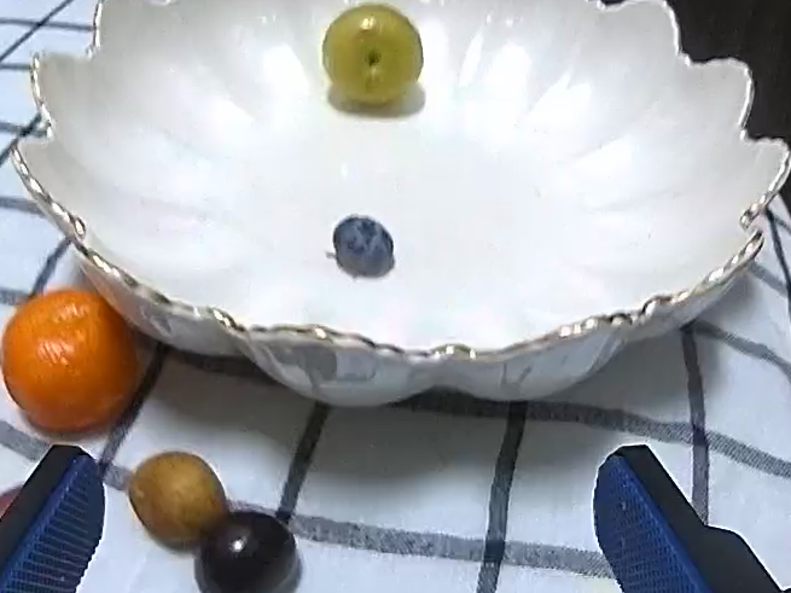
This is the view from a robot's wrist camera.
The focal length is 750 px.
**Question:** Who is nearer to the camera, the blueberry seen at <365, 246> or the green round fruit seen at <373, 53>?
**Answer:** blueberry

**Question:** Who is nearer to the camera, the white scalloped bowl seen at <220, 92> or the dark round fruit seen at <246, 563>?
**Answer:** dark round fruit

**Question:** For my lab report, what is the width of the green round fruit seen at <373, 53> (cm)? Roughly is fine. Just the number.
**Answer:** 5

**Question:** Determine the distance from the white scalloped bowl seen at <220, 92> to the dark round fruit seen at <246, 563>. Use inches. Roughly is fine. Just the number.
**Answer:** 9

